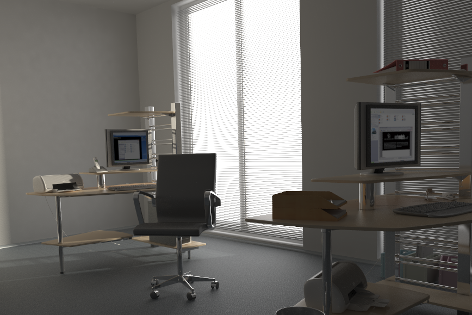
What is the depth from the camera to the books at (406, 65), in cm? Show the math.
Edge pixels: (374, 72), (447, 68)
Real size parallel to the image plane ≈ 43.8 cm
Apparent size = √((447 − 374)² + (72 − 68)²) = 73 px
Focal length ≈ 480 px
Distance from the camera = focal length × real size / apparent size = 480 × 43.8 / 73 = 288.0 cm
